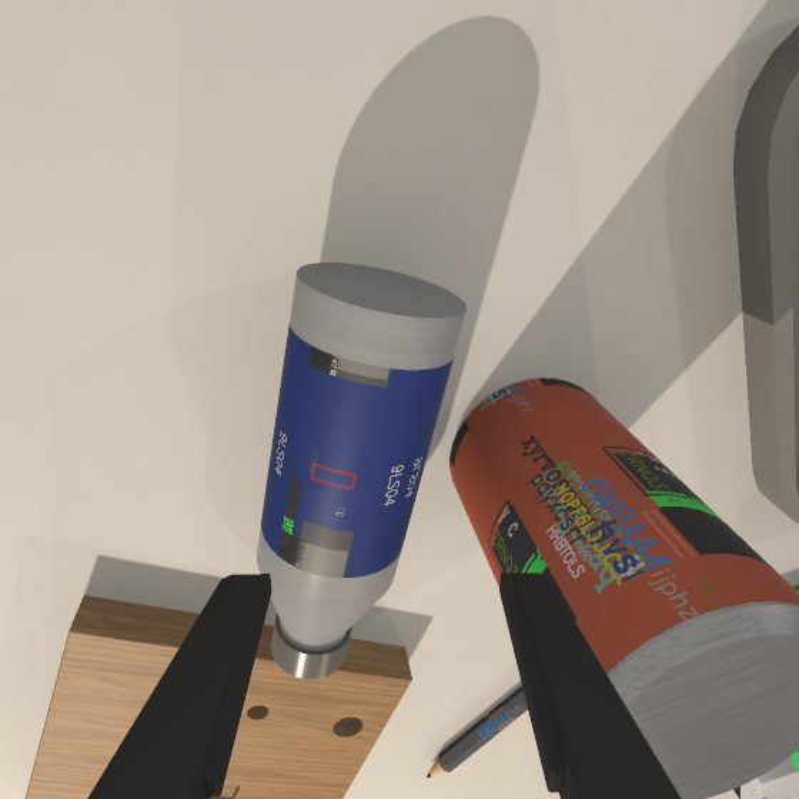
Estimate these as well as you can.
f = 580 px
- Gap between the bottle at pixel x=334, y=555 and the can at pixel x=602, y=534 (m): 0.018
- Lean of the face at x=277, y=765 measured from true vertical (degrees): 90
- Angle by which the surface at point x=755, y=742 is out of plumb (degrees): 90
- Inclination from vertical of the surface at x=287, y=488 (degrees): 39
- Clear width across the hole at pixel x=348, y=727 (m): 0.014
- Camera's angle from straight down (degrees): 28
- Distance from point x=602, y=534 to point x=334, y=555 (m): 0.081
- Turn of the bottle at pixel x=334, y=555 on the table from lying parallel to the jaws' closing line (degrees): 78
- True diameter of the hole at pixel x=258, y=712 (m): 0.009
